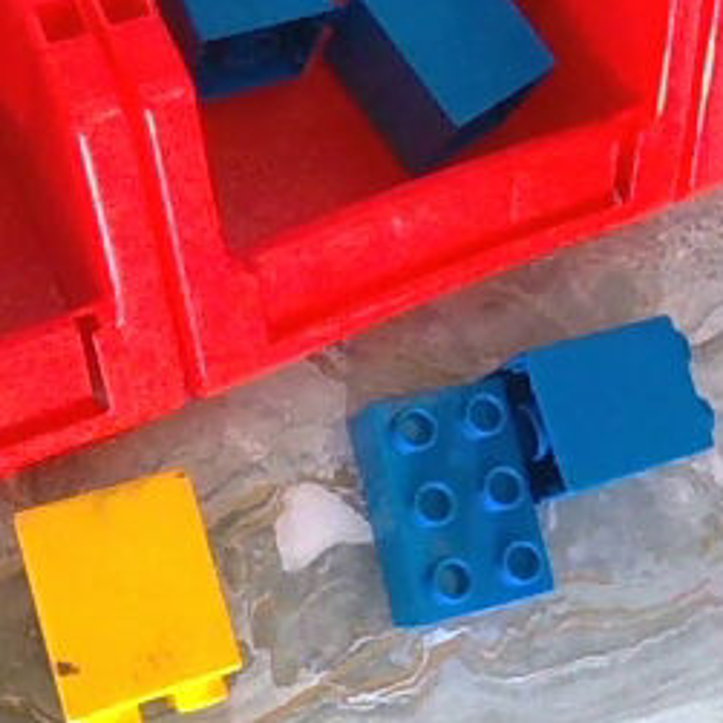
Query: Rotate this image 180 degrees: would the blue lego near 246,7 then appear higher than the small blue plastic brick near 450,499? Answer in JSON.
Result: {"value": "no"}
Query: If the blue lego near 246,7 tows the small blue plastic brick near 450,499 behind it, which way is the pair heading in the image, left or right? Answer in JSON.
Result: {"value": "left"}
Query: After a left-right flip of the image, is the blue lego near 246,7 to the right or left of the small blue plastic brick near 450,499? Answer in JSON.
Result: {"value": "right"}
